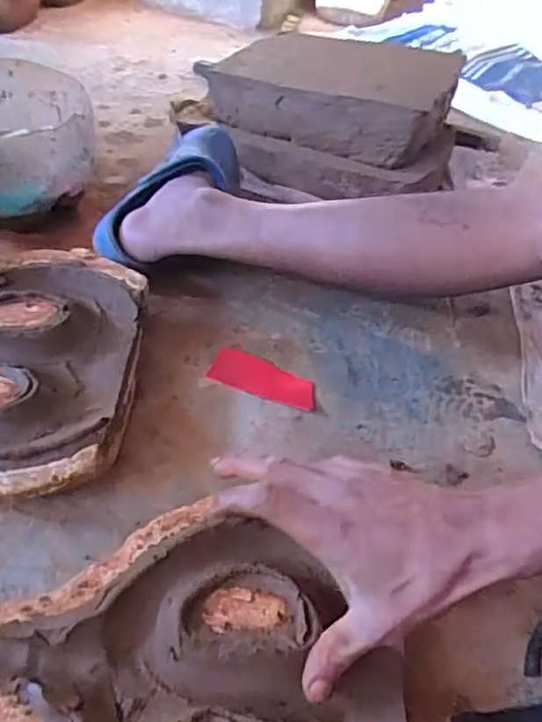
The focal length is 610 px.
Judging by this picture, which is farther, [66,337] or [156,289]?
[156,289]

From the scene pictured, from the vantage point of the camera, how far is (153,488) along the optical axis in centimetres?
49.7

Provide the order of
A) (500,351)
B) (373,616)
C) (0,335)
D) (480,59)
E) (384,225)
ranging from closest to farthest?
(373,616) → (0,335) → (384,225) → (500,351) → (480,59)

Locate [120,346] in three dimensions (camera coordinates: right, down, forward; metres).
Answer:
(-0.139, -0.013, 0.552)

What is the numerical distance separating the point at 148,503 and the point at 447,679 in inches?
9.98

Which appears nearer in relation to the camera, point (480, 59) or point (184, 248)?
point (184, 248)

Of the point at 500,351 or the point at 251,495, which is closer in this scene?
the point at 251,495

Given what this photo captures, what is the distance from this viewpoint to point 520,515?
0.346m

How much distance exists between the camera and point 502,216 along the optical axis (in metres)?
0.557

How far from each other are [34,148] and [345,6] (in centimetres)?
112.9

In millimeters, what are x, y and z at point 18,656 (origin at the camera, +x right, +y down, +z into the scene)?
(-155, 181, 353)

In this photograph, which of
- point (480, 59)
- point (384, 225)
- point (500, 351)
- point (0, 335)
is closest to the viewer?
point (0, 335)

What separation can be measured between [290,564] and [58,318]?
11.69 inches

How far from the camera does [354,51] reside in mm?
931

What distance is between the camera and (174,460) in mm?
525

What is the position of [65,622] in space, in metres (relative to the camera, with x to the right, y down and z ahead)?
(-0.126, 0.161, 0.359)

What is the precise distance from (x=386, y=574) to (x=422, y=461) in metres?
0.231

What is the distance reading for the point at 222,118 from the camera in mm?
886

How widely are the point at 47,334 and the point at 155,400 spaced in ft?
0.381

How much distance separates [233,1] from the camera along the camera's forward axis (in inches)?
54.80

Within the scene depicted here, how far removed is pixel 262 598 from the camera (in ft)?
1.267

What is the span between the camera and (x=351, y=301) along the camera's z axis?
71.3 centimetres

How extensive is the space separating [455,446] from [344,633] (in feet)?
0.890
